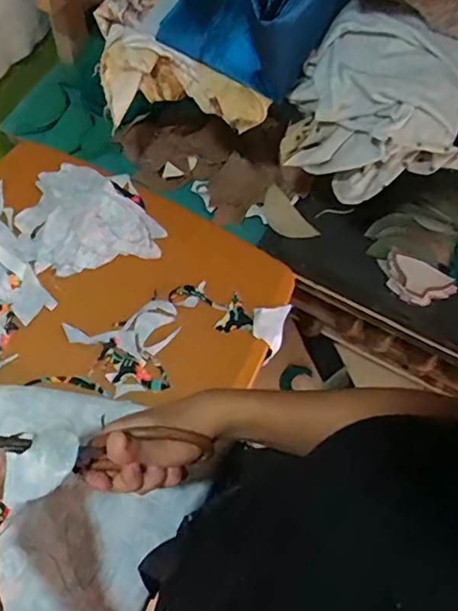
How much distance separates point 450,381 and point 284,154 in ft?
2.030

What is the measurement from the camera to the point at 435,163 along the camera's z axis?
2.066 ft

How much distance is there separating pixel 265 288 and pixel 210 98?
25.8 cm

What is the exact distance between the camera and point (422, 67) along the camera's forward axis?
1.909ft

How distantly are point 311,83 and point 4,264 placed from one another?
449mm

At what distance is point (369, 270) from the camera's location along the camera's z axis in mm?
856

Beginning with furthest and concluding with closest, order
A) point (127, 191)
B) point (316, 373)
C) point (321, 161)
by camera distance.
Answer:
point (316, 373) > point (127, 191) > point (321, 161)

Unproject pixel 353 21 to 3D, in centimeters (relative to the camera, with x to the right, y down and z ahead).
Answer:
(13.9, -31.9, 58.6)

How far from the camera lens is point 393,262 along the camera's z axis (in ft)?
2.757

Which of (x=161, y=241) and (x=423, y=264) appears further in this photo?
(x=423, y=264)

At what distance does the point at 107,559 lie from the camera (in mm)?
555

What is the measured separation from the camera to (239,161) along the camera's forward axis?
90.4 centimetres

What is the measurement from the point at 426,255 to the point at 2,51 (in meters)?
0.818

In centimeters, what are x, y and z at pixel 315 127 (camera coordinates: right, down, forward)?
(10.5, -22.0, 64.8)

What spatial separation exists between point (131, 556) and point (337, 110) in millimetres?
534

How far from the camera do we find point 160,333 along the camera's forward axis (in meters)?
0.662

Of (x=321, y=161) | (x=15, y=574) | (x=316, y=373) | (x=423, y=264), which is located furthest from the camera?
(x=316, y=373)

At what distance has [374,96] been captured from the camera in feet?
1.906

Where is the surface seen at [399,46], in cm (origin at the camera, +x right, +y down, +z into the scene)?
(18.8, -28.8, 58.8)

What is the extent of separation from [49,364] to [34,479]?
28.6cm

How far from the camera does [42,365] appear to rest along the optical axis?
632 mm

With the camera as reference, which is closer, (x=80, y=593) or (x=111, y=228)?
(x=80, y=593)

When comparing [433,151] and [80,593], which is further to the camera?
[433,151]
